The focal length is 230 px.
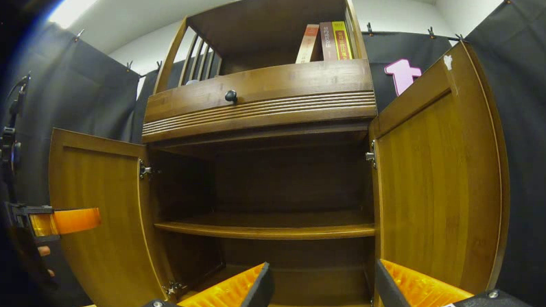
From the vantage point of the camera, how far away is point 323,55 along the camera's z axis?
1.866 feet

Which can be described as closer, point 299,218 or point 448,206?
point 448,206

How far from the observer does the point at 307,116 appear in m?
0.39

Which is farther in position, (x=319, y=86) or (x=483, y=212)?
(x=319, y=86)

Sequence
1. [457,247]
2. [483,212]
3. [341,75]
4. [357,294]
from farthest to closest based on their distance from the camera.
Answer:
1. [357,294]
2. [341,75]
3. [457,247]
4. [483,212]

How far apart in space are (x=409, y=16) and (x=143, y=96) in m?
2.07

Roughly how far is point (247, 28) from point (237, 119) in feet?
2.01

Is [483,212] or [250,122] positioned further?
[250,122]

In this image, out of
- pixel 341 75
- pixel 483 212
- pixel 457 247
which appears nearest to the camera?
pixel 483 212

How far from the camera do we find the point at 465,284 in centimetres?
8.6

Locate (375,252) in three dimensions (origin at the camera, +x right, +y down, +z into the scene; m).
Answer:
(0.189, 0.218, 0.346)

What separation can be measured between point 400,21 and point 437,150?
1.66 metres

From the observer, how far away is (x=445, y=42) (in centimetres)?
80.6

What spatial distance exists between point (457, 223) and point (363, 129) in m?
0.28

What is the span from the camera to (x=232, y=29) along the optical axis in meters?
0.77

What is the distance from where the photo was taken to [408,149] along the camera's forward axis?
0.724 ft

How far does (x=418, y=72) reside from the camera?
31.19 inches

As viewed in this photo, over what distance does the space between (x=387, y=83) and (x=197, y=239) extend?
1044 millimetres

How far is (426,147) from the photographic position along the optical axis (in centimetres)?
17.5

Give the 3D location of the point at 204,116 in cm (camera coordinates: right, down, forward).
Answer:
(-15.1, -8.9, 45.3)

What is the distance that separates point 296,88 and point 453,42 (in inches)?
48.28

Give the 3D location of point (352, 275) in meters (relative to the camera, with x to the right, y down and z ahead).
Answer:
(0.260, 0.488, 0.621)

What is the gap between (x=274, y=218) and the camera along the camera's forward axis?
569 millimetres
